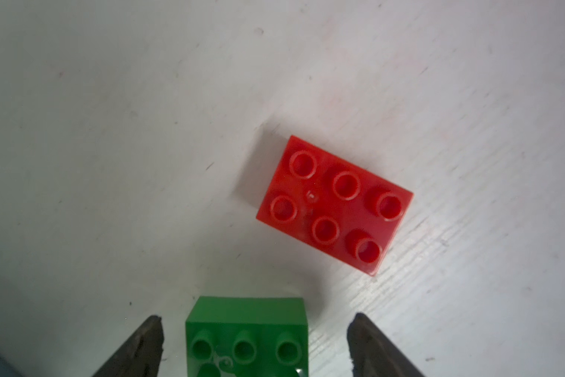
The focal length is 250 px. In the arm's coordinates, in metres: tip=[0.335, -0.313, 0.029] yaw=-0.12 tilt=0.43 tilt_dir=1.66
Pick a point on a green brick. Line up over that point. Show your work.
Green brick: at (247, 352)
Spot straight below the gripper: (258, 326)
Error right in the picture ≈ -0.004 m
Error up in the picture ≈ -0.008 m
Picture right, in the arm's axes = (cos(yaw), sin(yaw)) = (cos(-0.12), sin(-0.12)) = (0.993, -0.120)
Picture up, in the arm's axes = (-sin(yaw), cos(yaw)) = (0.120, 0.993)
Move = error right × picture right + error up × picture up = -0.004 × (0.993, -0.120) + (-0.008) × (0.120, 0.993) = (-0.005, -0.007) m
Goal = tip + move = (0.335, -0.313) + (-0.005, -0.007) = (0.330, -0.320) m
Distance to move = √((-0.005)² + (-0.007)²) = 0.009 m
Lined up to begin with (within 0.02 m)? 0.009 < 0.02, so yes
